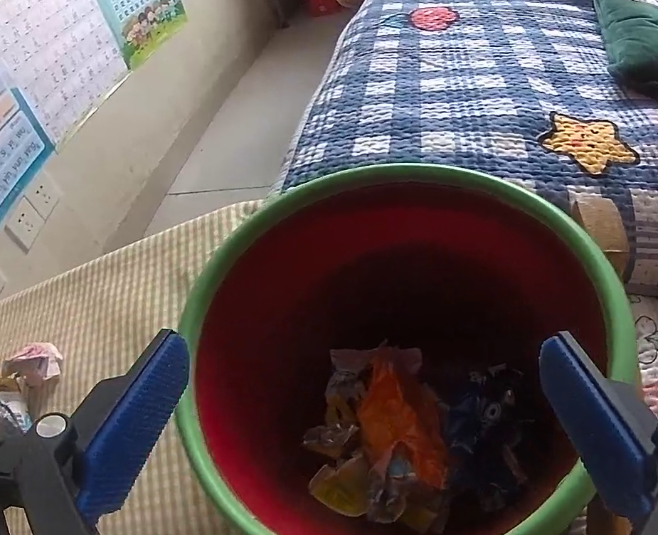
Input: is the camera less than 20 centimeters away from the surface at [342, 371]
Return a boolean.
Output: false
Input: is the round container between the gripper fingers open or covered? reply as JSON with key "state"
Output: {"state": "open"}
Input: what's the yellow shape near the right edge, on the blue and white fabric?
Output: a star-shaped patch
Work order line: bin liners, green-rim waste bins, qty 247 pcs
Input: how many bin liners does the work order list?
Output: The work order lists 247 pcs of bin liners.
Input: Where along the depth axis is the surface at [115, 120], counting from the camera (centimeters)?
Output: about 111.1 centimeters
Input: How far away from the viewer does the surface at [112, 112] sit (centimeters)?
Output: about 109.4 centimeters
Input: What's the depth to the bed at [477, 77] (centimeters)?
Output: about 43.6 centimeters
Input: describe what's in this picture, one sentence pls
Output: A gripper with two blue-padded fingers is over a green-rimmed red bin holding some crumpled wrappers, with a checked cloth on the left and a blue-and-white checked quilt behind.
